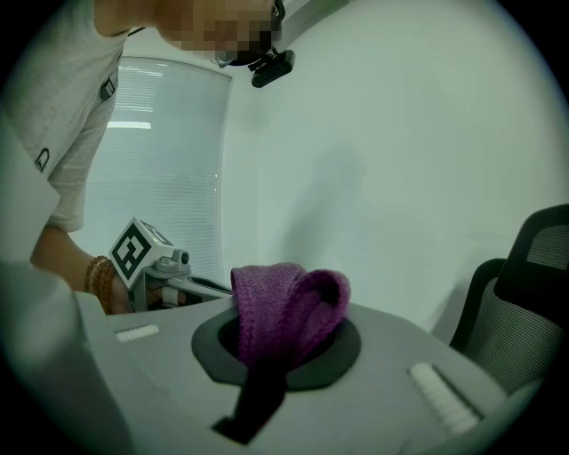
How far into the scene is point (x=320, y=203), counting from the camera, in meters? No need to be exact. About 0.58 meters.
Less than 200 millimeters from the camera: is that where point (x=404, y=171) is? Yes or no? no
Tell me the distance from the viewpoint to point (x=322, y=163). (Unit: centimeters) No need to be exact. 57 centimeters or so.
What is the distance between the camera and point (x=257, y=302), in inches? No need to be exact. Close to 3 inches.
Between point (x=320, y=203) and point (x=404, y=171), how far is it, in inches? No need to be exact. My estimate is 14 inches.
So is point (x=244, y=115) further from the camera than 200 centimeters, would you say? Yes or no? no
